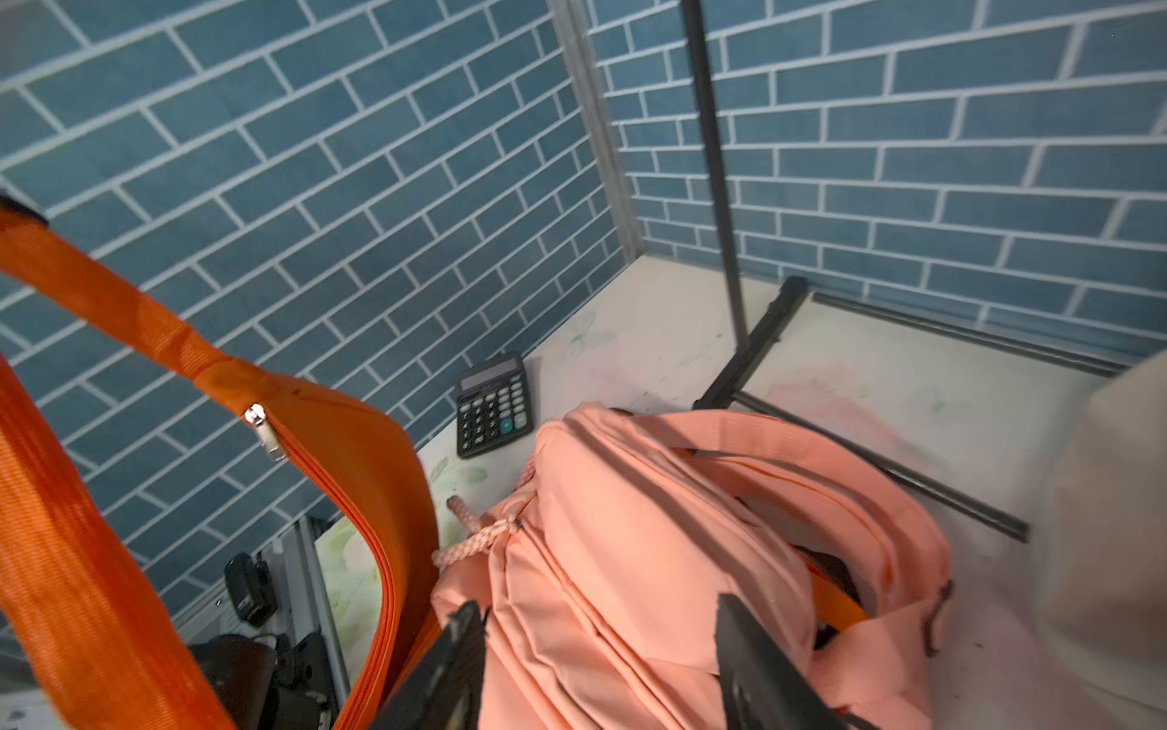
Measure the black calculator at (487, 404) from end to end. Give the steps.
Actual size ≈ 11.7 cm
Opposite edges: (457, 413), (530, 394)
Size in the image = √((530 - 457)² + (413 - 394)²) = 75 px
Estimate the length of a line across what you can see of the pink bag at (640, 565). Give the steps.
Actual size ≈ 37.0 cm
Opposite edges: (449, 565), (949, 567)
Size in the image = √((949 - 449)² + (567 - 565)²) = 500 px
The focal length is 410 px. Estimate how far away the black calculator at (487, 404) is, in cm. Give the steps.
Distance from the camera = focal length × actual size / size in the image = 410 × 11.7 / 75 = 64.0 cm
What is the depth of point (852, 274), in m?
0.55
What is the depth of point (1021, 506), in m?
0.33
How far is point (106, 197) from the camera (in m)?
0.40
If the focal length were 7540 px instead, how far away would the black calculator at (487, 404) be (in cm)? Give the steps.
Distance from the camera = focal length × actual size / size in the image = 7540 × 11.7 / 75 = 1176.2 cm
